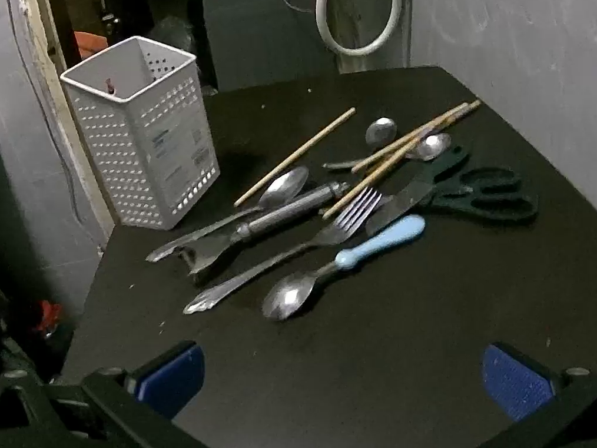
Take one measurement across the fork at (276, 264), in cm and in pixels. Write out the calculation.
True span ≈ 17.7 cm
Edge pixels: (204, 310), (381, 198)
Span in the image = √((381 - 204)² + (310 - 198)²) = 209 px
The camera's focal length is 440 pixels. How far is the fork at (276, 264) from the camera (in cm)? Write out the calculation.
Distance from the camera = focal length · true span / span in the image = 440 · 17.7 / 209 = 37.3 cm
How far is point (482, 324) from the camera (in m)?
0.283
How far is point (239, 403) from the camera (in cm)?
25.4
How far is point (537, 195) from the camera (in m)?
0.391
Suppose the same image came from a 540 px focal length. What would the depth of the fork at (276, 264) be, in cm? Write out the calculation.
Distance from the camera = focal length · true span / span in the image = 540 · 17.7 / 209 = 45.7 cm
